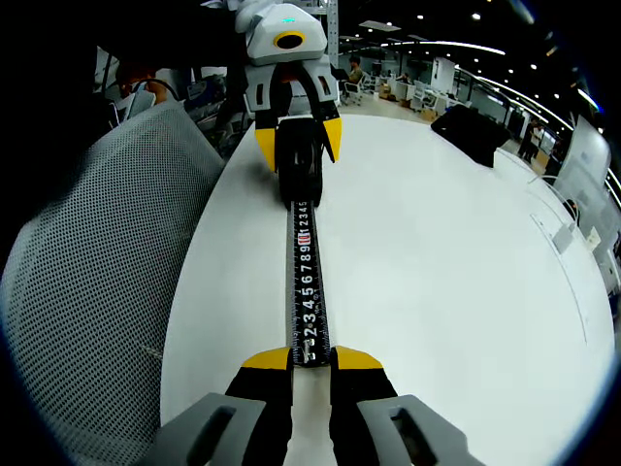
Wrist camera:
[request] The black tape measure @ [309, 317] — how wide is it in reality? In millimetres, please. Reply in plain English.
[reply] To grasp the black tape measure @ [309, 317], the gripper must open about 22mm.
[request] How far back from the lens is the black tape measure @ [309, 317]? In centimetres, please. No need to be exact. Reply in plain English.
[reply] From the lens, the black tape measure @ [309, 317] is about 13cm away.
